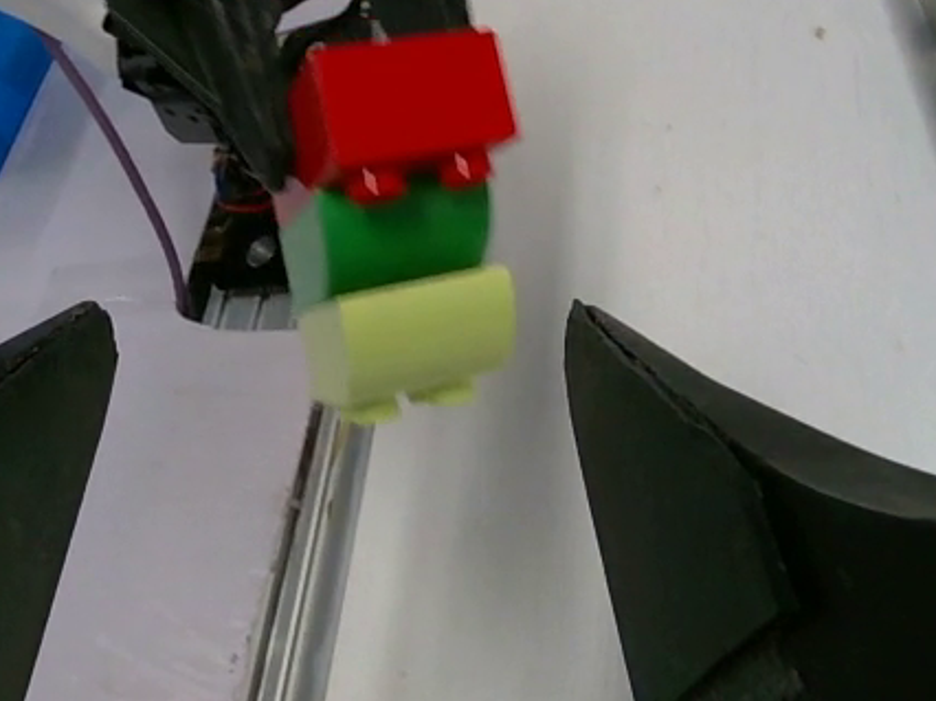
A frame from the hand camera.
Prompt: how long is the thing, the red lego brick at 383,113
[cm]
Response: 3.7

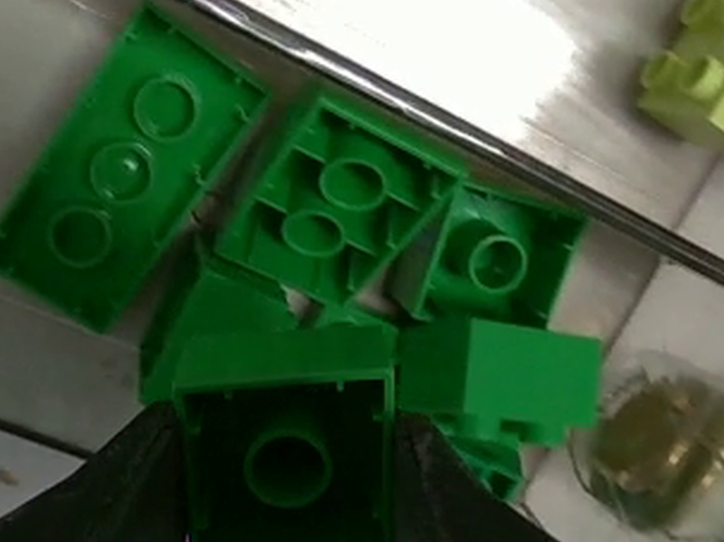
Prompt: how long is the thing, the green brick at 161,120
[cm]
Response: 6.2

